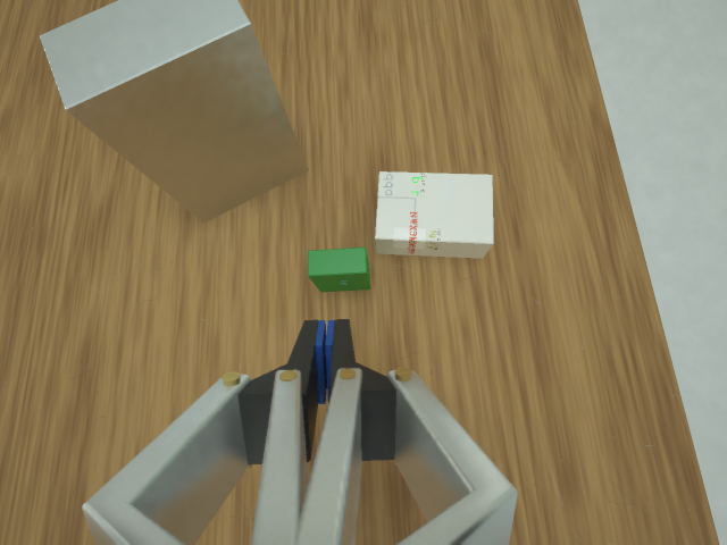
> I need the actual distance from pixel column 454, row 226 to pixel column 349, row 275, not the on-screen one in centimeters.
8.5
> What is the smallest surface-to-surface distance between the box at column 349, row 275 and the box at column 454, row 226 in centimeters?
1.3
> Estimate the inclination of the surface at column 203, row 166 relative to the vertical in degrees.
0
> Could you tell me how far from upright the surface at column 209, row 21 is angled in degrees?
90
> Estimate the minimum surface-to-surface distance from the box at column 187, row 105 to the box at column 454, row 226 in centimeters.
6.7
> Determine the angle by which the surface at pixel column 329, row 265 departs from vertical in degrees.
90
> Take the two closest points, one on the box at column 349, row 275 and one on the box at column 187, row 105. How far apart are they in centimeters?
8.7
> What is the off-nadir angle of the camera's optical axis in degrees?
15
